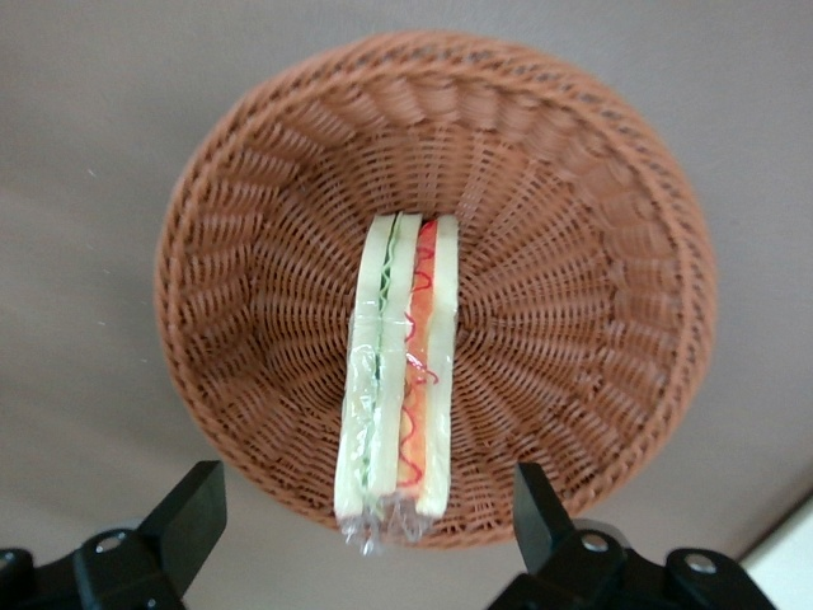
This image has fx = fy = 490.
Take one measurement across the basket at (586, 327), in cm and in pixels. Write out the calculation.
Physical size: about 28.5 cm
Edges: (164, 233), (711, 344)
Apparent size = sqrt((711 - 164)^2 + (344 - 233)^2) = 558 px
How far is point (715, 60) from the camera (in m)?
0.253
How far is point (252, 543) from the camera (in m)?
0.397
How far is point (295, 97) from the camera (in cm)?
22.2
